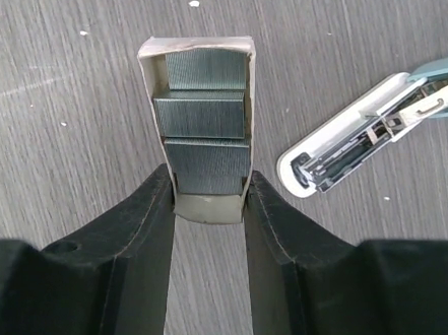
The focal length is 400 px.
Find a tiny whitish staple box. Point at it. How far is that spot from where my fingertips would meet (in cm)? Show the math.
Where the fingertips would meet: pixel (209, 176), depth ≈ 14.9 cm
Tiny whitish staple box: pixel (205, 209), depth ≈ 13.0 cm
Forward = object depth - fingertip depth = 13.0 - 14.9 = -1.9 cm
Right of the fingertips ≈ -0.1 cm
Down from the fingertips ≈ 0.9 cm
Straight-line distance = sqrt(forward^2 + right^2 + down^2) = sqrt((-1.9)^2 + (-0.1)^2 + 0.9^2) = 2.1 cm
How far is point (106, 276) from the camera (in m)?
0.05
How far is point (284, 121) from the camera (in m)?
0.24
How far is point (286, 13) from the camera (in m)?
0.23
